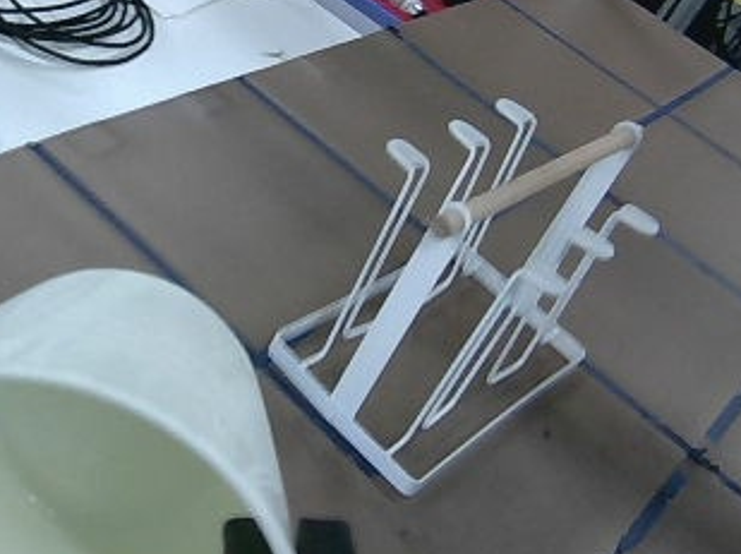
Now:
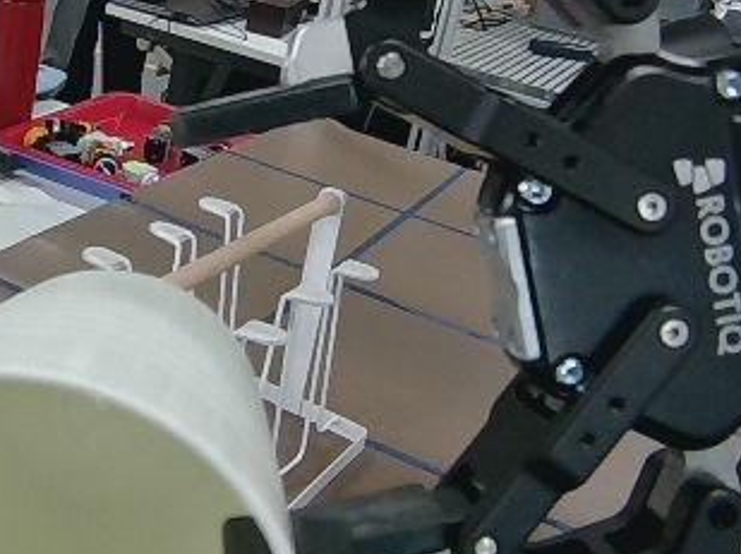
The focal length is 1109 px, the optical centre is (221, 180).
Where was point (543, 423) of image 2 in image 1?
moved
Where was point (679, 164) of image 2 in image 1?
out of view
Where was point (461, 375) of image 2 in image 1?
[684, 311]
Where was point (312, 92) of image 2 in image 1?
moved
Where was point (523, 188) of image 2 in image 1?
moved
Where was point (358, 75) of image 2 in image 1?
moved
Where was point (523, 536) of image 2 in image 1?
moved
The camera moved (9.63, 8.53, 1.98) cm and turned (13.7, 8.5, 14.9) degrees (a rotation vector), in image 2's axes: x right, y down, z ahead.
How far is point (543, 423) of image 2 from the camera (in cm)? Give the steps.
Match in image 1: it moved, so can't triangulate
Depth by eye: about 22.2 cm
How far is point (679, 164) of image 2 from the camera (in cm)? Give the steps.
Match in image 1: out of view, so can't triangulate
Depth by eye: about 21.6 cm
